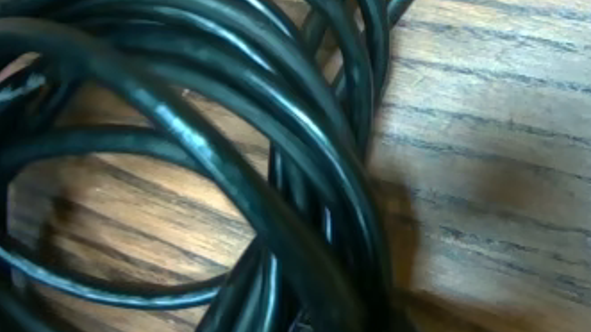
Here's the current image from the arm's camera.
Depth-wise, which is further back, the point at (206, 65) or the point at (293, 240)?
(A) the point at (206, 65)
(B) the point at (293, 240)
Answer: A
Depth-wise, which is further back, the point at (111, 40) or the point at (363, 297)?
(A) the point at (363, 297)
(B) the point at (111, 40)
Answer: B
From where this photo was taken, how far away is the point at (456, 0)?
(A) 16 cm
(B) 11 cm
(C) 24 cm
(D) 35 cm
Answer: B
